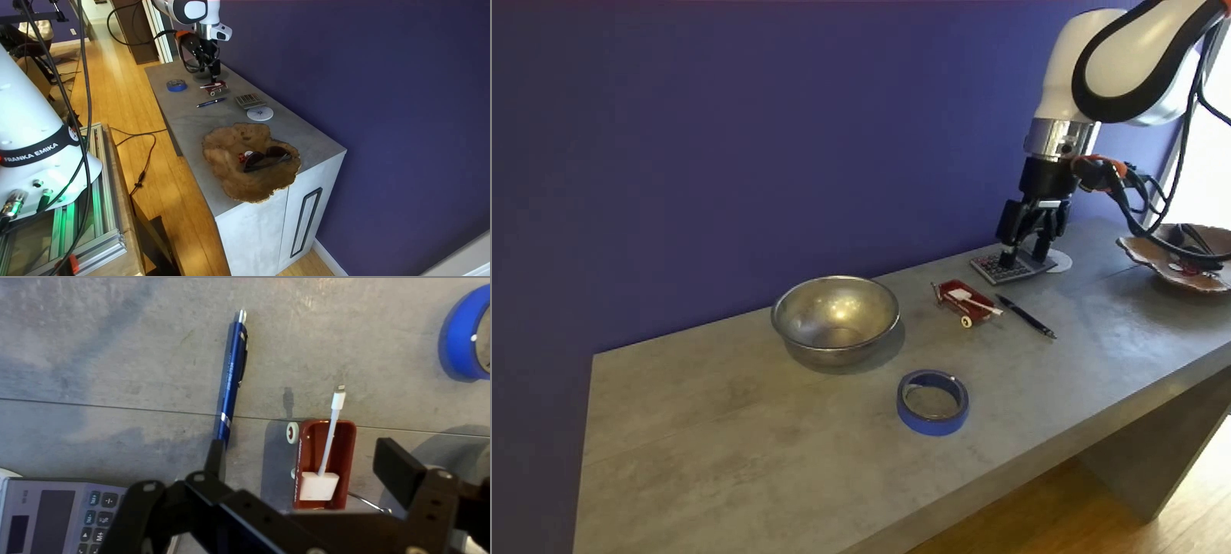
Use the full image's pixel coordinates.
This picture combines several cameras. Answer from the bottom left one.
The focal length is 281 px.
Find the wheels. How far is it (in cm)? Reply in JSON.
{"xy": [292, 432], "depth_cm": 26.0}
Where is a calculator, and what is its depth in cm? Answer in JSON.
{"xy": [58, 515], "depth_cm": 23.1}
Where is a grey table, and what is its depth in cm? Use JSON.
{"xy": [172, 354], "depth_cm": 23.2}
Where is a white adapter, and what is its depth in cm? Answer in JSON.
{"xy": [319, 486], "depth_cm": 25.4}
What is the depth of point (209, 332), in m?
0.23
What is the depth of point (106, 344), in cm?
21.9
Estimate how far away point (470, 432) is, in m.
0.33
